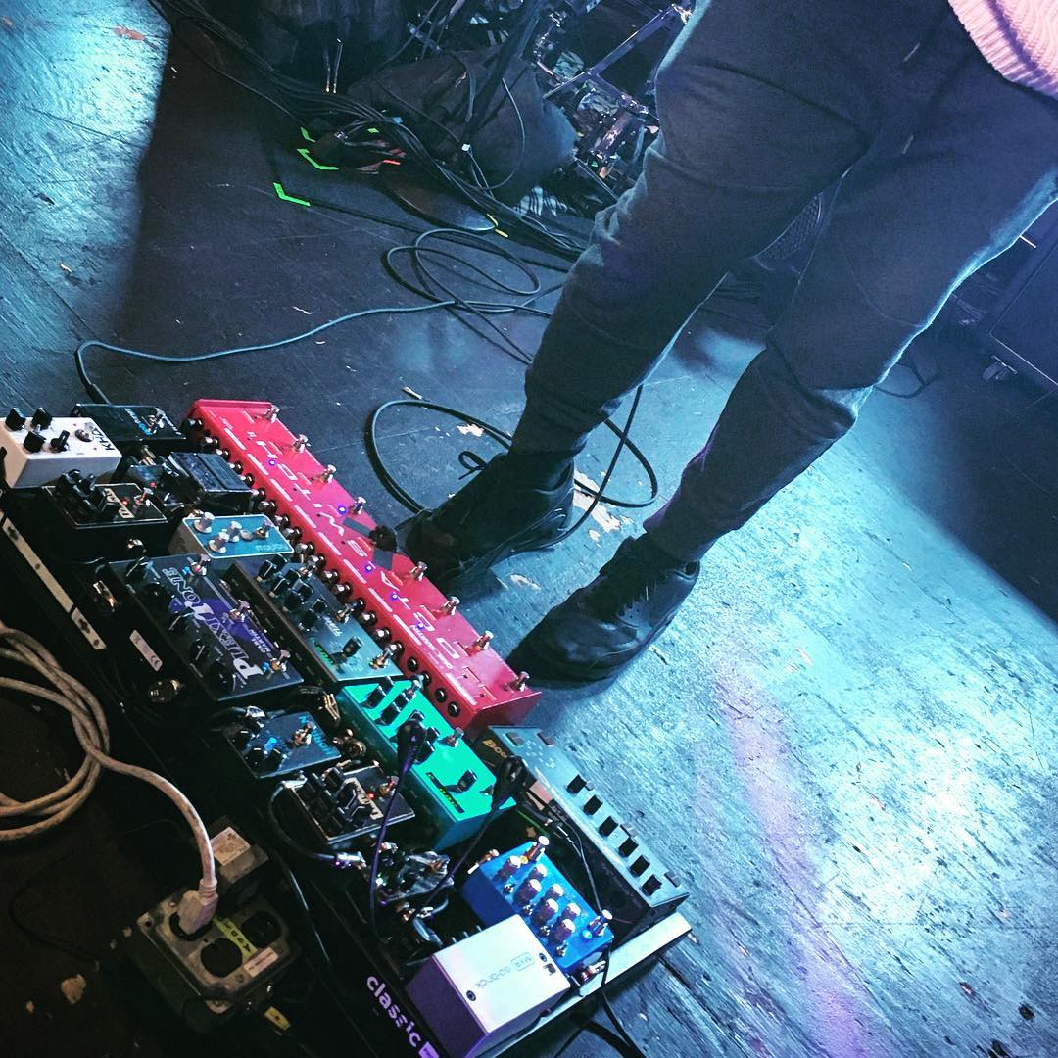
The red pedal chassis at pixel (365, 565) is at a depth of 1.45 m.
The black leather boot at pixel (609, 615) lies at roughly 1.57 m from the camera.
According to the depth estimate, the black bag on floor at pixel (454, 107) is 2.61 m from the camera.
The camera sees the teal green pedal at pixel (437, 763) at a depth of 1.26 m.
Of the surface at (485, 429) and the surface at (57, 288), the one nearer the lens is the surface at (57, 288).
